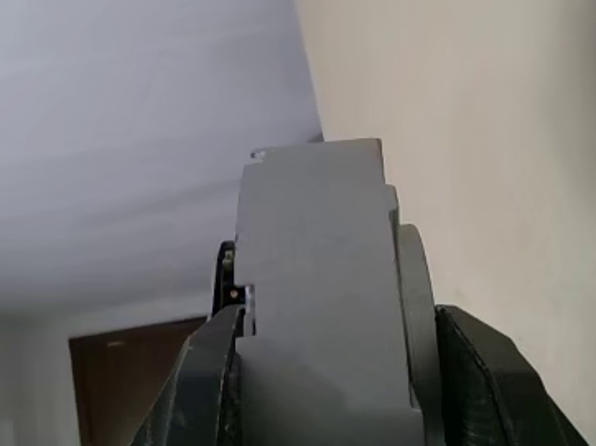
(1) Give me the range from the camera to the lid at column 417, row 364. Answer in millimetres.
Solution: Somewhere near 89 mm.
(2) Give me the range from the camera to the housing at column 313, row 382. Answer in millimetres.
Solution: Somewhere near 82 mm.
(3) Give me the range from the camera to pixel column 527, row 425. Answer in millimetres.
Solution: Somewhere near 71 mm.
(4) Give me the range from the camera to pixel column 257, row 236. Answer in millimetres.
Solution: Somewhere near 95 mm.
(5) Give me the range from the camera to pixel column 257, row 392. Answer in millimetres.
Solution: Somewhere near 83 mm.
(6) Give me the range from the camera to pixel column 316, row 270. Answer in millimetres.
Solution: Somewhere near 90 mm.
